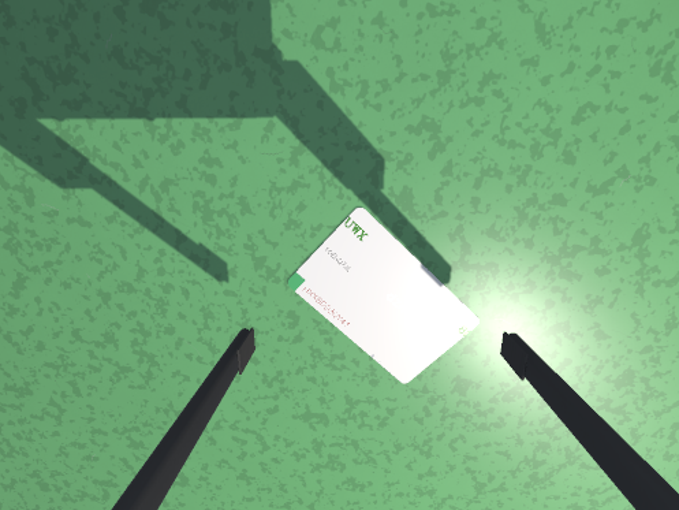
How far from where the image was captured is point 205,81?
5.19 inches

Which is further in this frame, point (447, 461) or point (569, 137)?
point (447, 461)

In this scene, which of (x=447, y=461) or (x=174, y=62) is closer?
(x=174, y=62)

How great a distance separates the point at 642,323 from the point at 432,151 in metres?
0.14

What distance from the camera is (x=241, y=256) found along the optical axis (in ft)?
0.50

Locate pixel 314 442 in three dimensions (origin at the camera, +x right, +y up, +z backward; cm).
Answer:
(-1.4, -11.1, -18.2)

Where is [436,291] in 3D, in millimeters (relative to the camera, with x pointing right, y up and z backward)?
(48, -18, -152)

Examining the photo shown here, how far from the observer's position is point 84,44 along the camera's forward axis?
0.13 meters

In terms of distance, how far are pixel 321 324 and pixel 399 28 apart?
13.8 cm

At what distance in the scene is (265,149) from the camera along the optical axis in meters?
0.14

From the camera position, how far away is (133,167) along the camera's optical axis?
0.14 meters

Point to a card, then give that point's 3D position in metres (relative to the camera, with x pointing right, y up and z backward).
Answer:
[383, 297], at (0.022, -0.021, -0.154)

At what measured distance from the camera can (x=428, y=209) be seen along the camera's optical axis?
0.466 feet

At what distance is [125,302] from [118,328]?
0.66 inches

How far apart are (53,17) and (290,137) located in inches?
4.23

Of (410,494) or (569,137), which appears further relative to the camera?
(410,494)

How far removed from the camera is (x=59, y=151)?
143 mm

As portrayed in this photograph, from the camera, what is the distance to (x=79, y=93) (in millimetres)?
136
